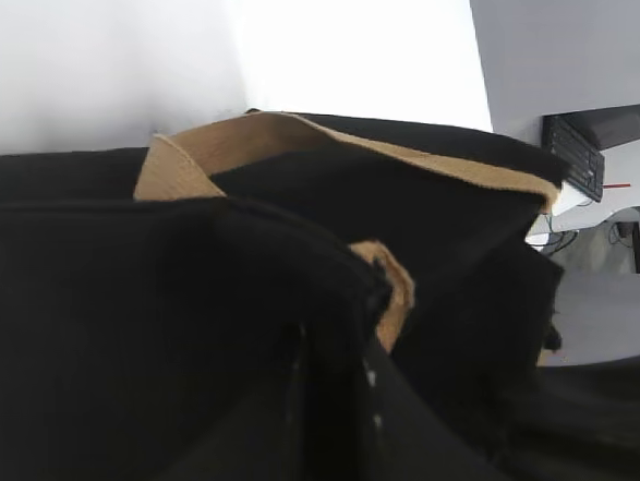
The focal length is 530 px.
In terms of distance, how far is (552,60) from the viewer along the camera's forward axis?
85.9 cm

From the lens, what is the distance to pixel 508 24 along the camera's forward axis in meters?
0.839

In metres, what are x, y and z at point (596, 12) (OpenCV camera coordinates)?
(0.404, -0.332, 0.775)

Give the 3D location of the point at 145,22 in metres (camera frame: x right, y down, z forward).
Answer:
(-0.092, -0.116, 0.281)

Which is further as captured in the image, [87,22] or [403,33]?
[403,33]

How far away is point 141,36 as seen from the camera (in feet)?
0.915

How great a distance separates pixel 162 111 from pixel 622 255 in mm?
2275

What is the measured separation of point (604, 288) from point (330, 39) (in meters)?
1.627

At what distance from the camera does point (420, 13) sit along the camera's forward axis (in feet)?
1.506

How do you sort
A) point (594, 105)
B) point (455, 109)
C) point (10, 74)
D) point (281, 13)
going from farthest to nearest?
point (594, 105) → point (455, 109) → point (281, 13) → point (10, 74)

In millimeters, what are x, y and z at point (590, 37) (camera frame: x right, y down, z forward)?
(409, -307, 806)

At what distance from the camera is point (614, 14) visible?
76.8 centimetres

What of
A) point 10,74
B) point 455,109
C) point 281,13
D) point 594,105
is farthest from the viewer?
point 594,105

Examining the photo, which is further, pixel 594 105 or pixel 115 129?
pixel 594 105

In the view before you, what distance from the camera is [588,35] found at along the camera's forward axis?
805 mm

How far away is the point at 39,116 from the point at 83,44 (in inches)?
1.66

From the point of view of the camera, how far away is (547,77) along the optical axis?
2.915ft

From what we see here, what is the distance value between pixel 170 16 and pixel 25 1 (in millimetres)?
74

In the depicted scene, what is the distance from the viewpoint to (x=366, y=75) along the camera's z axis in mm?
409

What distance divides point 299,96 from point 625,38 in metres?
0.658

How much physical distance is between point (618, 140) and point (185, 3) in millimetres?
1160

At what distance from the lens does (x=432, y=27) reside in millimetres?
473

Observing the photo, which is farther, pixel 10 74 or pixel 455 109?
pixel 455 109
